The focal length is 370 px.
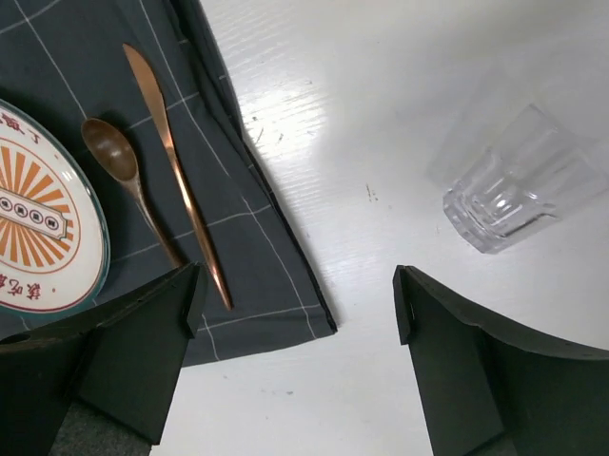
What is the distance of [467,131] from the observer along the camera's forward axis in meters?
0.234

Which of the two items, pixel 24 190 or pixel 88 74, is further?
pixel 24 190

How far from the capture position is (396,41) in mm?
220

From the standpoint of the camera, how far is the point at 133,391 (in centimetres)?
9.7

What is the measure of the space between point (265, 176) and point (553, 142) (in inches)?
7.39

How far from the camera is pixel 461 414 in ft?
0.286

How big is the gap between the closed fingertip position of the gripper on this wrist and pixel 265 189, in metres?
0.122

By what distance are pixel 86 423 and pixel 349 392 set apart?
29.7 centimetres

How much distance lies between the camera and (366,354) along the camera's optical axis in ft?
1.047

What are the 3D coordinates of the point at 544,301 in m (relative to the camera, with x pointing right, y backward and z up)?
(0.170, -0.271, -0.056)

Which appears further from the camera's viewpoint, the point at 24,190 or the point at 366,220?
the point at 24,190

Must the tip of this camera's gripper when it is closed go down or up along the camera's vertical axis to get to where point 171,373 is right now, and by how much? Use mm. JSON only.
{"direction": "down", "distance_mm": 30}

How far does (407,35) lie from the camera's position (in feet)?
0.715

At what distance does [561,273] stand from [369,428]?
22.3cm

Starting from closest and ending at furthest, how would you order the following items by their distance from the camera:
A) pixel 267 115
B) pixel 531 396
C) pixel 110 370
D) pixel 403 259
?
1. pixel 531 396
2. pixel 110 370
3. pixel 267 115
4. pixel 403 259

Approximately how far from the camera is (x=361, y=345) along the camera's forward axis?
1.035 ft

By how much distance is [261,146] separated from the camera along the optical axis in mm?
260

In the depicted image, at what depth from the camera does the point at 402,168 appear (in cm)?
25.0

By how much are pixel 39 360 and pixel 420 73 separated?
0.228m

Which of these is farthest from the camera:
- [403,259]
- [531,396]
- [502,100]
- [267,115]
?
[403,259]

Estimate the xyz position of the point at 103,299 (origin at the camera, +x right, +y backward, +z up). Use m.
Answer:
(-0.192, -0.340, -0.068)

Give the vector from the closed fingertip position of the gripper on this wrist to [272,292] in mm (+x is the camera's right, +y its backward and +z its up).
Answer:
(-27, -151, -35)

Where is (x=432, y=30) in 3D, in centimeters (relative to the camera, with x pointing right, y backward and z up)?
(6.9, -21.5, 11.3)

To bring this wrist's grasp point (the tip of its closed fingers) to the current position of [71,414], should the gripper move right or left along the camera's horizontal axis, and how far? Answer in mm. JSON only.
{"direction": "left", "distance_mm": 42}

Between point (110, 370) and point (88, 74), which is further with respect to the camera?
point (88, 74)

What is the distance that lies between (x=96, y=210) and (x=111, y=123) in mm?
66

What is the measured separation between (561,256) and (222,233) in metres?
0.246
